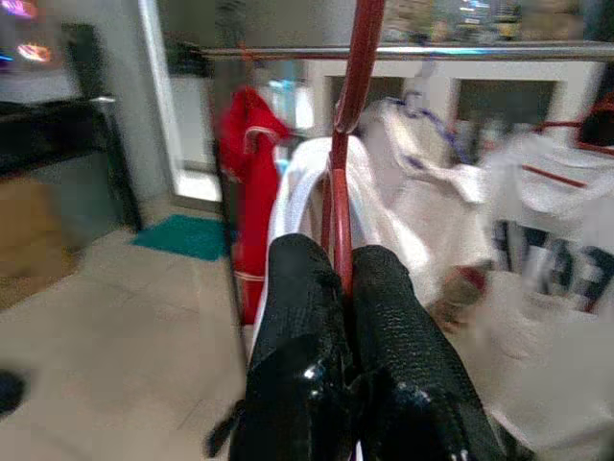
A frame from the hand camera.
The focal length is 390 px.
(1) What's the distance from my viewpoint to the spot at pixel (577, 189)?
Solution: 53.0 centimeters.
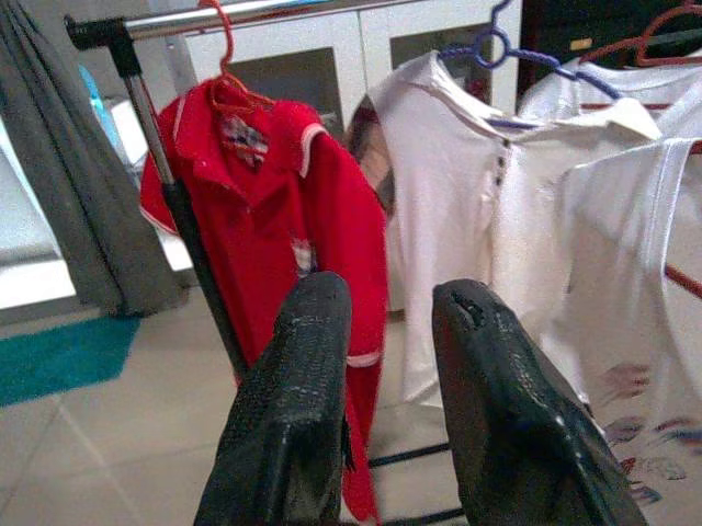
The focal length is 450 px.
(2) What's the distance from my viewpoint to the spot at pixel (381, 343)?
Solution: 46.6 centimeters.
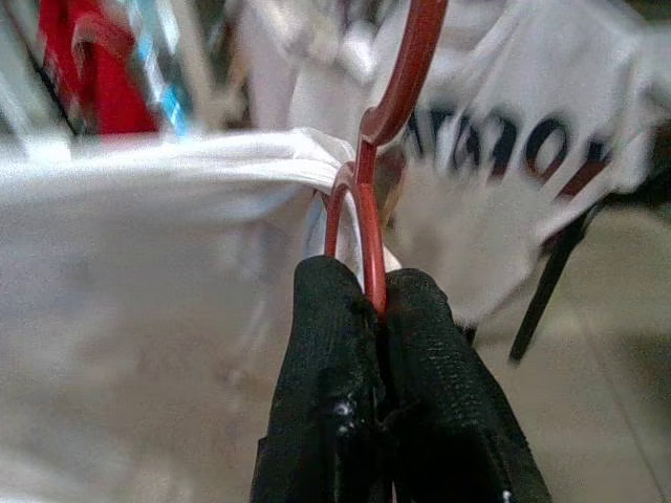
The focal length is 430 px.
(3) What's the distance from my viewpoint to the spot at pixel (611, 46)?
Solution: 42.8 centimeters.
